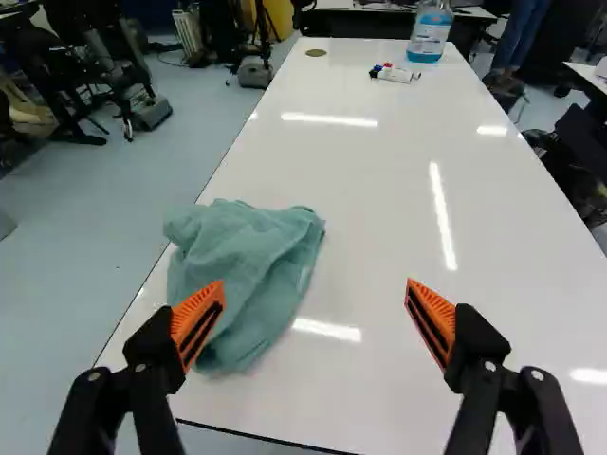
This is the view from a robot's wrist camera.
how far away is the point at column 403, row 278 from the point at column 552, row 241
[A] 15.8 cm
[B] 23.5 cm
[B] 23.5 cm

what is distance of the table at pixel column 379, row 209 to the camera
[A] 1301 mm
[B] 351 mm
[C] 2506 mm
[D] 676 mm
[B] 351 mm

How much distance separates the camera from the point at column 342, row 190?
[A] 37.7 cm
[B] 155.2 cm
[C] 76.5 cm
[A] 37.7 cm

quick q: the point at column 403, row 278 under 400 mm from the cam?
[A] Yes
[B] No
[A] Yes

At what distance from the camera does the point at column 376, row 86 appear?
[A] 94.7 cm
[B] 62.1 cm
[B] 62.1 cm

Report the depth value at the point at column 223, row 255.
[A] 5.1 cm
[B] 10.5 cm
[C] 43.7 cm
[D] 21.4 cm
[D] 21.4 cm

